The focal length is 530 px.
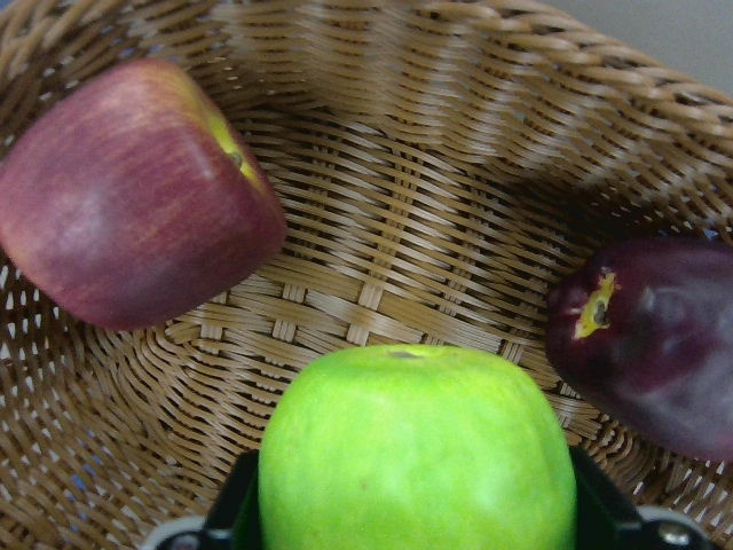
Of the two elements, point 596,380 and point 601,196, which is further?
point 601,196

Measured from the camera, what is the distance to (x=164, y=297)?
0.15 m

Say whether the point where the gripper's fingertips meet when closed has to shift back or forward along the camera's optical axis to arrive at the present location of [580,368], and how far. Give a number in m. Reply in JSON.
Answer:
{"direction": "forward", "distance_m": 0.027}

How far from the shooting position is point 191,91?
15.2 centimetres

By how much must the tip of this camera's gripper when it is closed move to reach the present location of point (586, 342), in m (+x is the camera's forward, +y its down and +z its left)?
(0.023, -0.035, -0.063)

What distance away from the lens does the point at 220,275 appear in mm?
157

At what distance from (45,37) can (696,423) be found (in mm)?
229

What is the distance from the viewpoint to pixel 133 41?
0.16 metres

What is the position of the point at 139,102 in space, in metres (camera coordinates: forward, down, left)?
(0.138, -0.045, 0.060)

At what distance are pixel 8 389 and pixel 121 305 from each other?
0.08 m

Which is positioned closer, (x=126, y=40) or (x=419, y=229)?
(x=126, y=40)

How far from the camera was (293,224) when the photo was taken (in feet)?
0.72

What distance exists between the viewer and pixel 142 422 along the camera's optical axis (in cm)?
22.3

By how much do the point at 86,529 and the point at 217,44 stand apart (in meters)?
0.18

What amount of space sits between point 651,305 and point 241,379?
0.16 meters

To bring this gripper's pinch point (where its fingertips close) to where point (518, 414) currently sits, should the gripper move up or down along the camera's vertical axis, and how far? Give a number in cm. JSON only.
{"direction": "up", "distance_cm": 2.3}

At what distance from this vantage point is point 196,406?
0.23m

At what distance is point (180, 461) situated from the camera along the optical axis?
227 mm

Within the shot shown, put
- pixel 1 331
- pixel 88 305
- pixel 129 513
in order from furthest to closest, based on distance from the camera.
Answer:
pixel 129 513
pixel 1 331
pixel 88 305

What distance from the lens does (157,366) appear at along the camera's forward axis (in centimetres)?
22.1

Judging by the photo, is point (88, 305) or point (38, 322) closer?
point (88, 305)

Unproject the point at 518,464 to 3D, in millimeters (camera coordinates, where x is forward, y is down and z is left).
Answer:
(121, 43, -34)

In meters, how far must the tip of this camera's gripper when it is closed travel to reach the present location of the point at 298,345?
0.08

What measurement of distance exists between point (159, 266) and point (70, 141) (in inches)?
1.52

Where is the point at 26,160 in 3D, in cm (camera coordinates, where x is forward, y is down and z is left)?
(13.9, -3.0, 8.9)

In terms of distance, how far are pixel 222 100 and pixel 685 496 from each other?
261 millimetres

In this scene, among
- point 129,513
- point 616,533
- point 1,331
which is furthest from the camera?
point 129,513
